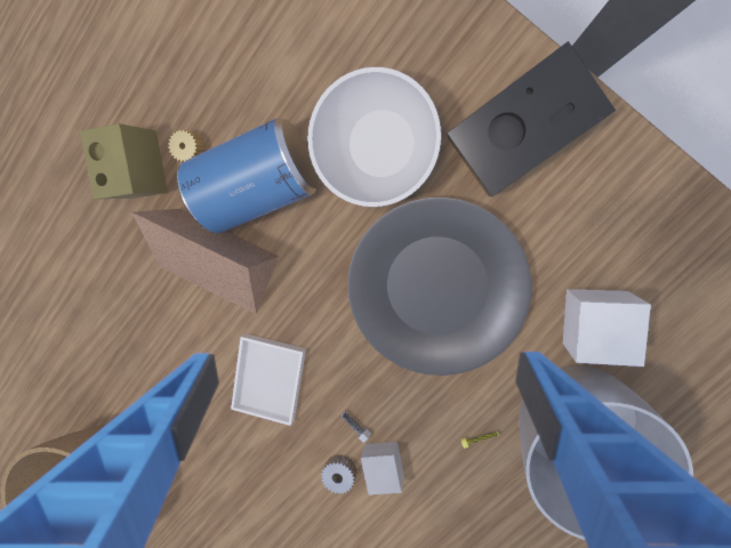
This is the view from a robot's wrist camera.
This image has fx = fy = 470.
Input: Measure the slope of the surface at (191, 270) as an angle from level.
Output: 48 deg
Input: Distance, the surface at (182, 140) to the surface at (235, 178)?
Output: 4 inches
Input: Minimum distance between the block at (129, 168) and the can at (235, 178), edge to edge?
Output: 2 inches
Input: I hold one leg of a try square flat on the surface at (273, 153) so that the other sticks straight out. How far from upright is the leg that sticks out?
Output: 4 deg
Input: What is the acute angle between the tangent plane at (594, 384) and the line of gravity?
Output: 3 deg
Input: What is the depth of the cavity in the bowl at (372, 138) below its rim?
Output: 2 inches
